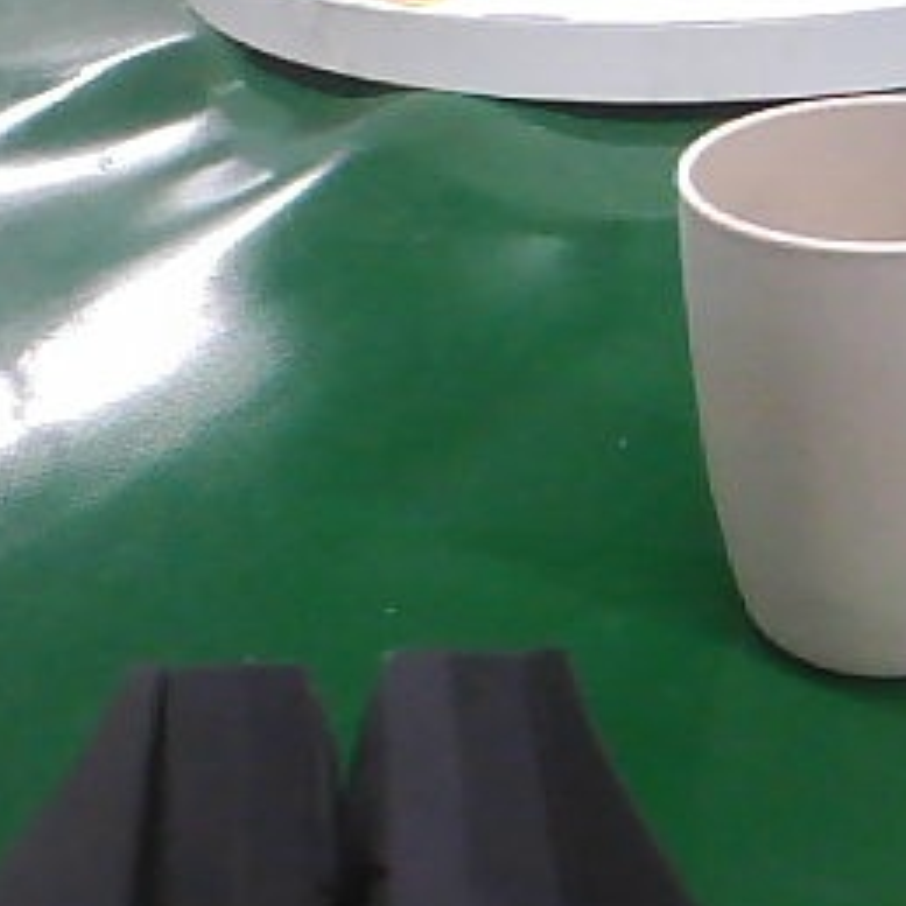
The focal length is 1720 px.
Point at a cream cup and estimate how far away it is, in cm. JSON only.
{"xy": [893, 379], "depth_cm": 30.9}
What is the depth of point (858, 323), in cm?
30.5
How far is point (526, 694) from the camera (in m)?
0.107
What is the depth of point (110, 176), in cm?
65.8
